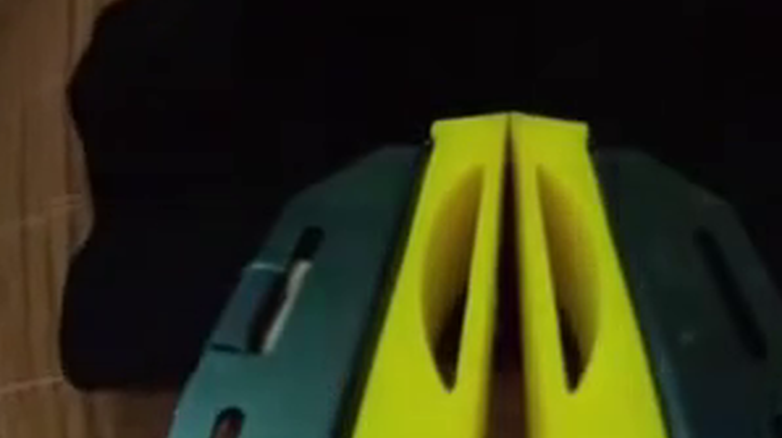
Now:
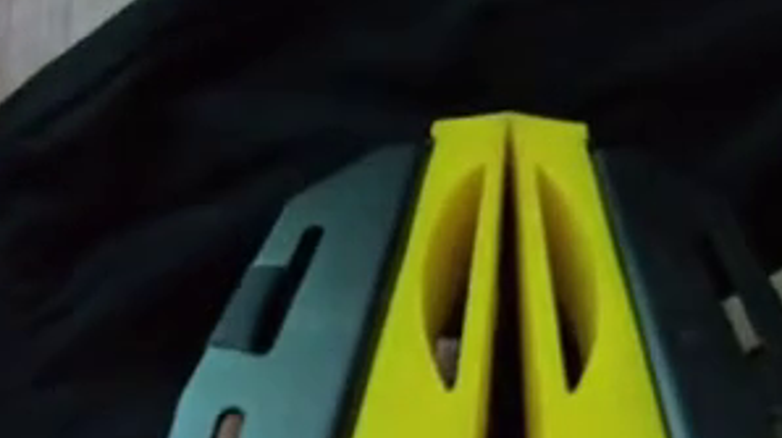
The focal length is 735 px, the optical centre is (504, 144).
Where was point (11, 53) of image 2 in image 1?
out of view
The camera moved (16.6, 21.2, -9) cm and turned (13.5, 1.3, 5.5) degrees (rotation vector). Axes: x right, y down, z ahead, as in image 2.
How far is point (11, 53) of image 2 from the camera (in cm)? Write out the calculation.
Same point in image 1: out of view, so can't triangulate
Depth by eye: about 25.3 cm
